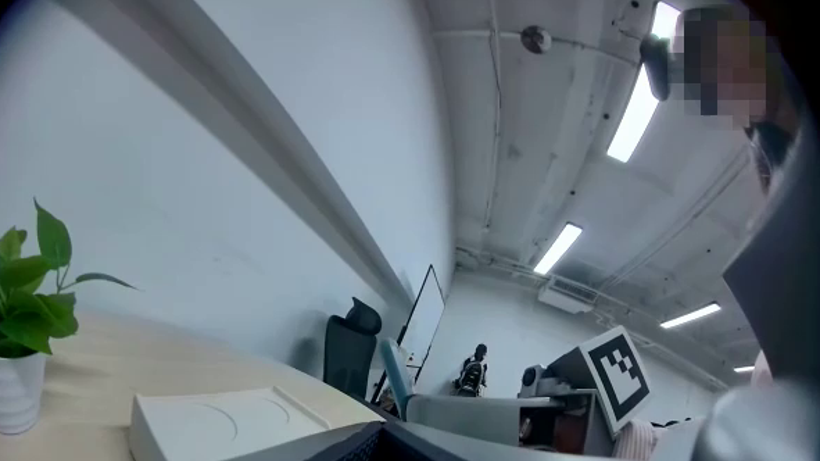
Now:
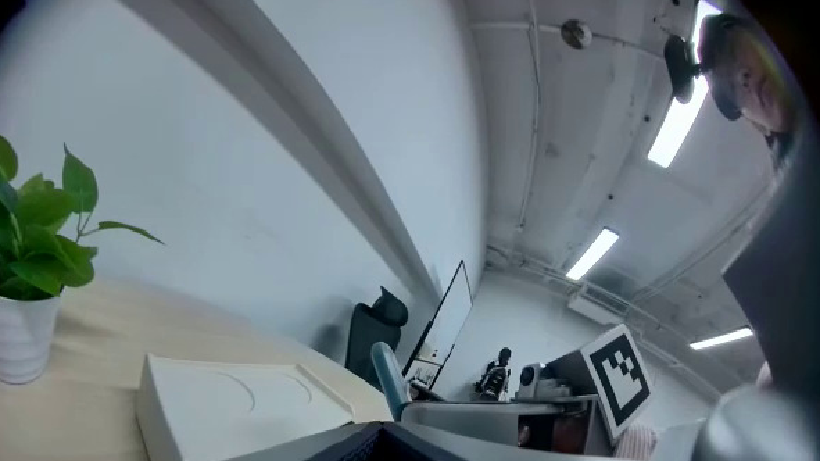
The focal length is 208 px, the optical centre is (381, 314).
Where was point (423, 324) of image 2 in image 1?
[398, 329]
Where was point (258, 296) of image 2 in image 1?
[231, 317]
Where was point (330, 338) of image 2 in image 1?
[307, 351]
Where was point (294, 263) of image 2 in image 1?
[265, 281]
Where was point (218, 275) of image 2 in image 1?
[189, 300]
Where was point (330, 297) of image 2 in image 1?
[304, 311]
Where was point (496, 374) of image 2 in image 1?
[471, 369]
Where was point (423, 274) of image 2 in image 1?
[395, 281]
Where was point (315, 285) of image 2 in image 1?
[287, 301]
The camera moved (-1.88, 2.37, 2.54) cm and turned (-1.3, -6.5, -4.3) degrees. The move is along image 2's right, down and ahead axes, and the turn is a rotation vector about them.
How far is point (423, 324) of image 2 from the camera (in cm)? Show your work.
In image 1: (398, 329)
Lens distortion: small
Without the rotation = (398, 329) rotated by (1.3, 6.5, 4.3) degrees = (421, 327)
Disparity in y = 327 - 324 = 3 px, too small to triangulate
Depth by eye ≈ 252.9 cm
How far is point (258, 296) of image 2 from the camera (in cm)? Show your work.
In image 1: (231, 317)
Lens distortion: too large to triangulate
Depth by eye ≈ 75.0 cm
